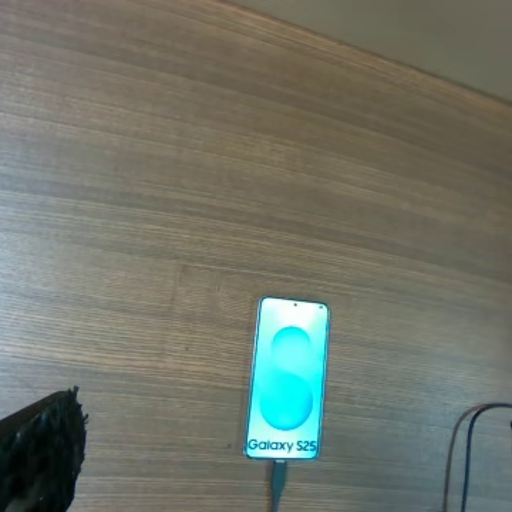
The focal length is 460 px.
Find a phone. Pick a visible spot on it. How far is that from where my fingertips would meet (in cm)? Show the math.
Where the fingertips would meet: pixel (303, 419), depth ≈ 9.5 cm
Phone: pixel (293, 320), depth ≈ 44.2 cm
Forward = object depth − fingertip depth = 44.2 − 9.5 = 34.7 cm
Right of the fingertips ≈ -1.3 cm
Down from the fingertips ≈ 2.7 cm
Straight-line distance = √(forward² + right² + down²) = √(34.7² + (-1.3)² + 2.7²) = 34.8 cm
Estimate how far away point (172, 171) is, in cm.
43.8
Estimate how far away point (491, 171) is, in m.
0.563
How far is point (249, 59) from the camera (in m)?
0.485
